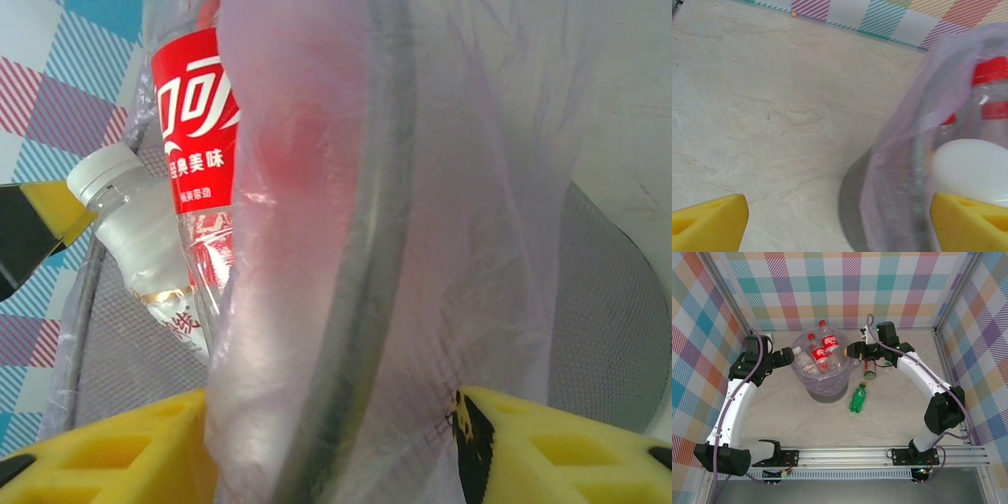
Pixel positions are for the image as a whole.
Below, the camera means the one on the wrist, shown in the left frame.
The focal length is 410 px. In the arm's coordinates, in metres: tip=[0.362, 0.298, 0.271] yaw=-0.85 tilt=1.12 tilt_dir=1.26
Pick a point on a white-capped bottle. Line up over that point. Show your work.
White-capped bottle: pixel (127, 210)
Spot straight below the gripper: (338, 408)
Gap right in the image ≈ -0.141 m
Gap up in the image ≈ 0.106 m
Image right, in the arm's axes = (cos(yaw), sin(yaw)) = (cos(-0.85), sin(-0.85)) = (0.660, -0.751)
Image up, in the arm's axes = (-sin(yaw), cos(yaw)) = (0.751, 0.660)
Move = gap right × image right + gap up × image up = -0.141 × (0.660, -0.751) + 0.106 × (0.751, 0.660) = (-0.013, 0.176) m
Target = tip + move = (0.362, 0.298) + (-0.013, 0.176) = (0.349, 0.474) m
Length of the move = √((-0.013)² + 0.176²) = 0.176 m
Lined up before moving (within 0.02 m)? 0.176 ≥ 0.02, so no
